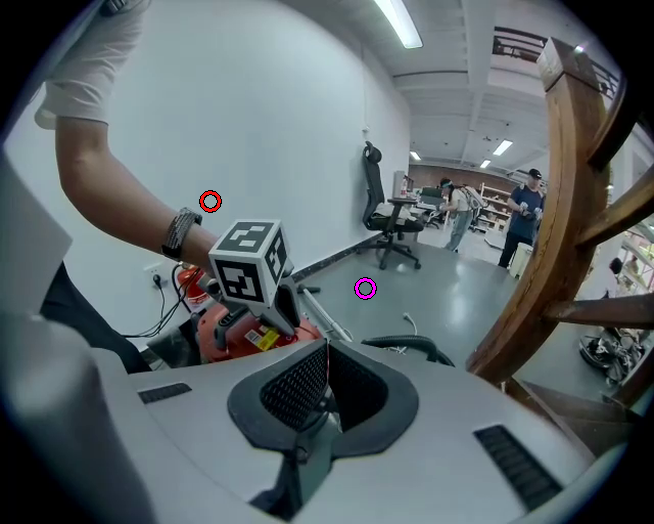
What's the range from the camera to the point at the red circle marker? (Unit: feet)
I'd estimate 1.9 ft.
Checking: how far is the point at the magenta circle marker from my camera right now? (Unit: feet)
It's about 3.8 ft away.
